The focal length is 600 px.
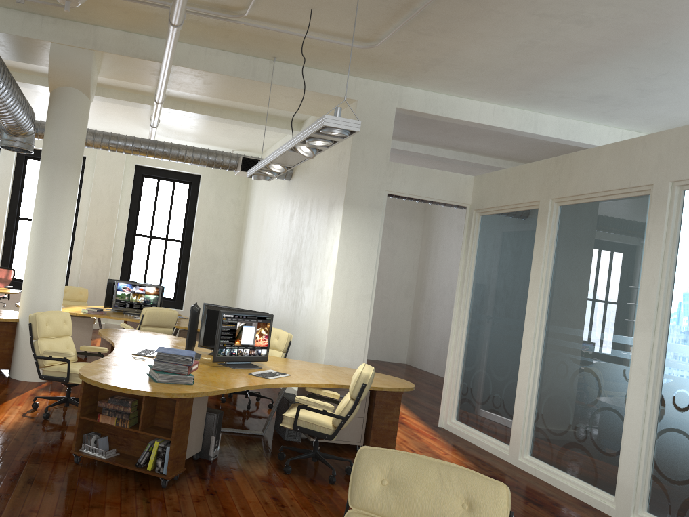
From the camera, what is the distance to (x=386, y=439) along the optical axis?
6393mm

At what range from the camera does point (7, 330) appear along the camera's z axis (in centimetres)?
688

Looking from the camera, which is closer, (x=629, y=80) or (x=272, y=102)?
(x=629, y=80)

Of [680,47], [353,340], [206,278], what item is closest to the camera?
[680,47]

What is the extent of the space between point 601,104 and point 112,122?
8.58m

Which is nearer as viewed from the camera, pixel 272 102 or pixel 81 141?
pixel 81 141

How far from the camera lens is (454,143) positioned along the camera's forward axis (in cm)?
1104

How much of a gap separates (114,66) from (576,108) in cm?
612

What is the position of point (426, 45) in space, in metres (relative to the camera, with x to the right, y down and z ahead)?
(0.87, -2.34, 6.93)

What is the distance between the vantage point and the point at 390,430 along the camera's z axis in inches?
252

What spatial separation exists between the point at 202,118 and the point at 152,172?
426 centimetres

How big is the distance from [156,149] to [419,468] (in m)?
8.48

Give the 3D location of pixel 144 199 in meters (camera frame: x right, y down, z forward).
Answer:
(-7.15, -2.14, 20.83)

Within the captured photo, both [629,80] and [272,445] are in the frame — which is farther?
[629,80]

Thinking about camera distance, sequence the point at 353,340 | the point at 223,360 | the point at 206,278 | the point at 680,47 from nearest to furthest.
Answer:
the point at 223,360 → the point at 680,47 → the point at 353,340 → the point at 206,278

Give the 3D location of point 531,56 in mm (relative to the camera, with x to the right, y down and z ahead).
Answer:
(1982, -2195, 7066)

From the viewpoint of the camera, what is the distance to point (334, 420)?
521 centimetres

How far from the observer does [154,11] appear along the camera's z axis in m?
6.41

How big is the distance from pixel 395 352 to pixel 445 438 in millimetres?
8003

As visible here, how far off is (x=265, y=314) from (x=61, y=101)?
12.3 ft

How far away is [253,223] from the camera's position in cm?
1325

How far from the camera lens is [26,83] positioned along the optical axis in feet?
29.4

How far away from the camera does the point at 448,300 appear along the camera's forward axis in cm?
1450
